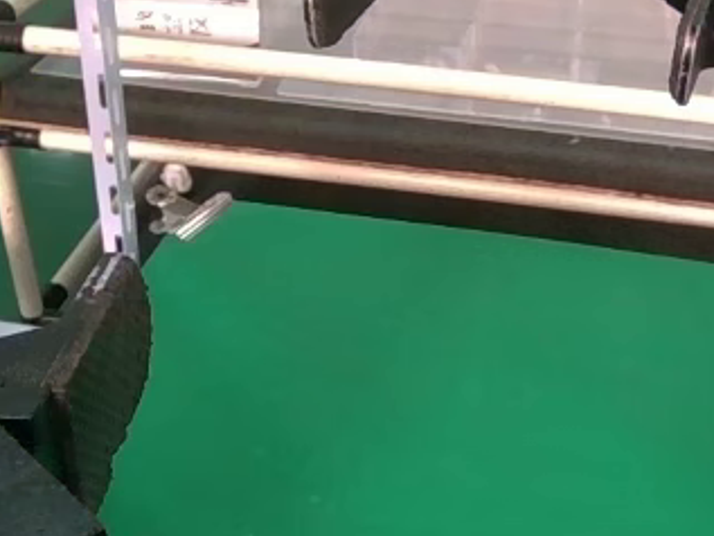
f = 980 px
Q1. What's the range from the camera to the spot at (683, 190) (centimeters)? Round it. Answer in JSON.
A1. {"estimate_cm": 94}

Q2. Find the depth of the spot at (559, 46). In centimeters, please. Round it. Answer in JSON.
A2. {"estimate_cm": 120}

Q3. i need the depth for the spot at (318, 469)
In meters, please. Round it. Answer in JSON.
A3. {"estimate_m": 0.60}

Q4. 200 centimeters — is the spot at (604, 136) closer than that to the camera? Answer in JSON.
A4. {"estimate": true}

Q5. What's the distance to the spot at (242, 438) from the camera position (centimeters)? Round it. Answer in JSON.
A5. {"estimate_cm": 62}

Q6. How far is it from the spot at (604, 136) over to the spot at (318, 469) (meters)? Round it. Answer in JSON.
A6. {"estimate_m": 0.52}

